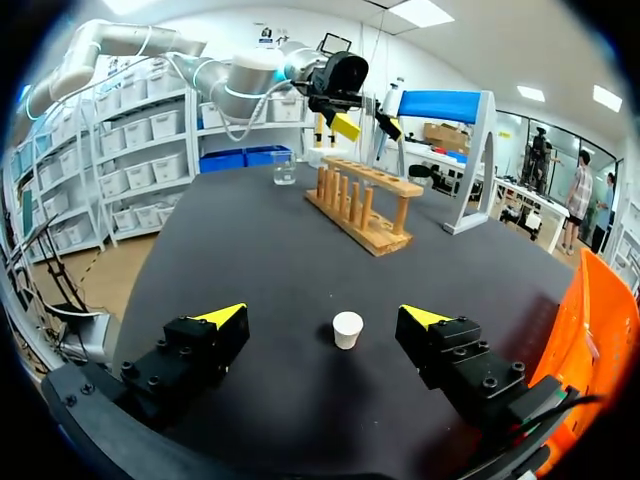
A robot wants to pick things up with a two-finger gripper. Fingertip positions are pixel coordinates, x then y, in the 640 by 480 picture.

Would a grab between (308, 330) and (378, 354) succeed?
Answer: Yes

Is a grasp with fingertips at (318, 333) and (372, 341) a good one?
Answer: Yes

